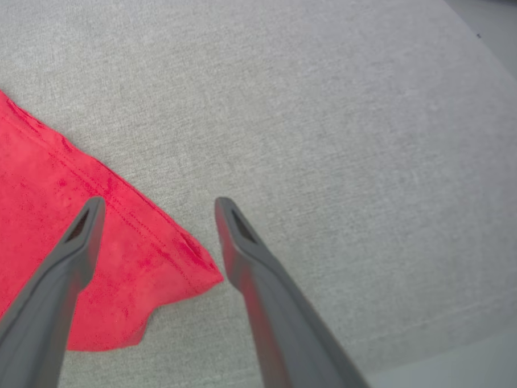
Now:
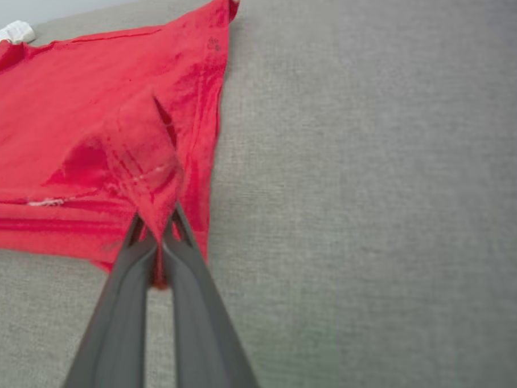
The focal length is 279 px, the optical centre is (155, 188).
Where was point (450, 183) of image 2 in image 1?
[184, 70]
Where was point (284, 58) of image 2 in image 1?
[81, 15]
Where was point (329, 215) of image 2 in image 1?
[116, 113]
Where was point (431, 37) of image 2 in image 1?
out of view
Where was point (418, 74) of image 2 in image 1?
[167, 4]
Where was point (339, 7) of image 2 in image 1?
out of view
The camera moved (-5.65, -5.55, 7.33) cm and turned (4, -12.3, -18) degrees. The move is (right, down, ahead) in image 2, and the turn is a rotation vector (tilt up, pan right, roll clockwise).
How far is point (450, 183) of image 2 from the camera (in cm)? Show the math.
Same point in image 1: (184, 70)
Lens distortion: too large to triangulate
Depth by eye ~ 13.2 cm
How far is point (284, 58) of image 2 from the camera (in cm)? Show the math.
Same point in image 1: (81, 15)
Lens distortion: small
Without the rotation = (81, 15) rotated by (-4, 12.3, 18) degrees = (194, 38)
Shift in x = 194 - 284 = -90 px
Pixels from centre = 194 - 155 = 39 px
Depth = (focal length * move right - pixels from centre * move ahead) / shift = (279 * (-5.65) - 39 * 7.33) / (-90) = (-1576.35 - 285.87) / (-90) = -1862.22 / (-90) = 20.7 cm
